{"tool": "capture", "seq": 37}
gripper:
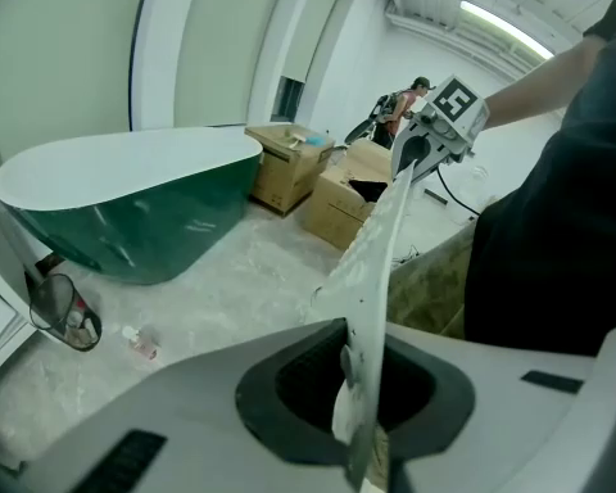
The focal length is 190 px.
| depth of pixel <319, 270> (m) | 1.3 |
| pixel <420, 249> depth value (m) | 1.7 |
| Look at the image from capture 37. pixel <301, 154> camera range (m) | 1.2 |
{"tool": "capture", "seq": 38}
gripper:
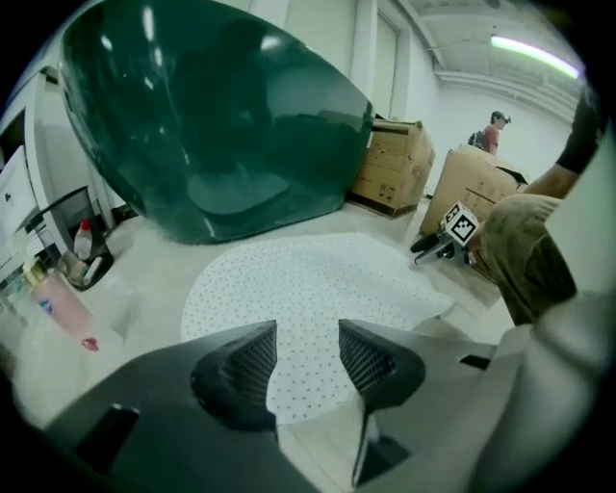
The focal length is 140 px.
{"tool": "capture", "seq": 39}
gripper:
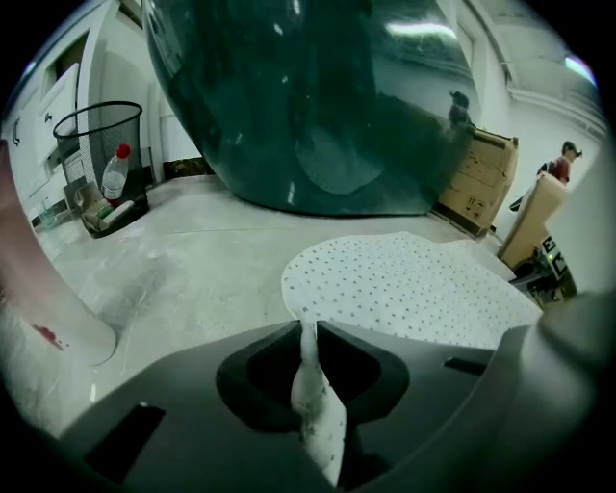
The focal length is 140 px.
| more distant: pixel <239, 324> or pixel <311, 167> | pixel <311, 167> |
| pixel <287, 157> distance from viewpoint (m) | 0.2 |
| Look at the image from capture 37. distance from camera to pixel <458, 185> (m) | 2.7 |
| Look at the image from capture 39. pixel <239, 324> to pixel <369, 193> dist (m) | 0.3 |
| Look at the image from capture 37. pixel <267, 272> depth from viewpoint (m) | 1.2 |
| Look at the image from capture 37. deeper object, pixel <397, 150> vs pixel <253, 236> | pixel <253, 236> |
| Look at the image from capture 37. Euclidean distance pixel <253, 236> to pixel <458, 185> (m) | 3.4 |
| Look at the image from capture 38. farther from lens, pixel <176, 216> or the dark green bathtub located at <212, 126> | pixel <176, 216> |
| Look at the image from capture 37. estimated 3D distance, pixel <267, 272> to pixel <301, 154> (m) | 0.8 |
